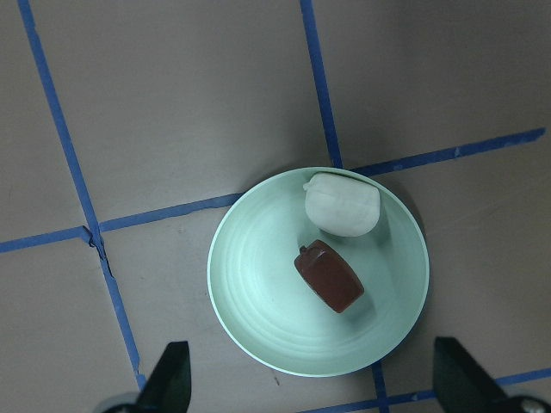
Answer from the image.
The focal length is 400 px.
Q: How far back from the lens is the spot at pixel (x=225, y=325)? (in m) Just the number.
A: 0.370
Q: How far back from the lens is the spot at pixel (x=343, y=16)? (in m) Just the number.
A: 0.342
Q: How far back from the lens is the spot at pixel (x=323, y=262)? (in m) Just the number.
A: 0.337
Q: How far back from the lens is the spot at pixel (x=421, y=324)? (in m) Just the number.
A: 0.393
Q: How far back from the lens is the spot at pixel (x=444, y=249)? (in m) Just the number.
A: 0.378
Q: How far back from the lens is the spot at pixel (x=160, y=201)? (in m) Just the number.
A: 0.378
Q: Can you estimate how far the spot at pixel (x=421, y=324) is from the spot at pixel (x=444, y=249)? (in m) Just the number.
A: 0.080
